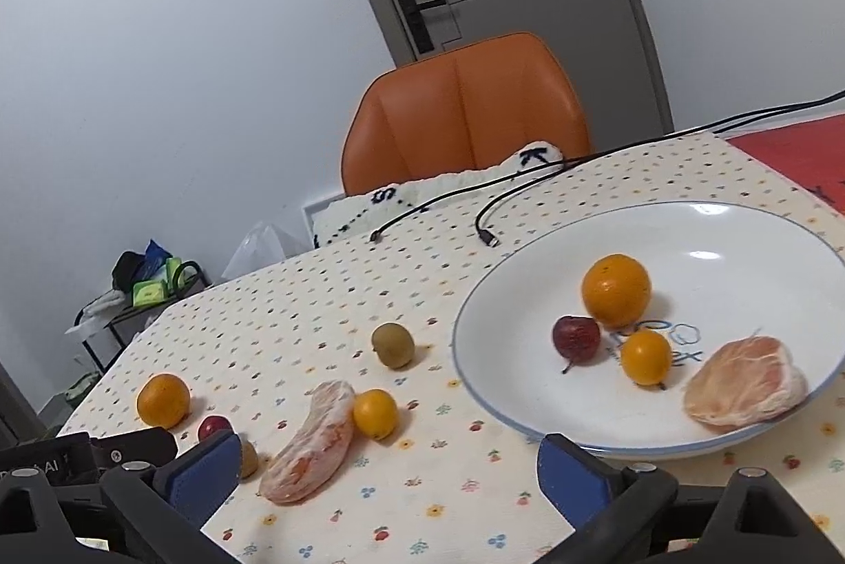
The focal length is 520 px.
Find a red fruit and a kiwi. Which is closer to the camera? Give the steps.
Red fruit: pixel (577, 336), depth ≈ 24.2 cm
Kiwi: pixel (393, 343), depth ≈ 31.4 cm
Depths: 24.2 < 31.4
Closer: red fruit
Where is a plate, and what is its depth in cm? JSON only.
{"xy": [734, 272], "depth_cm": 24.3}
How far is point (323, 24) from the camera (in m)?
1.520
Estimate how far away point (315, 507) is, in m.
0.242
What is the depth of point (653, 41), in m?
1.397
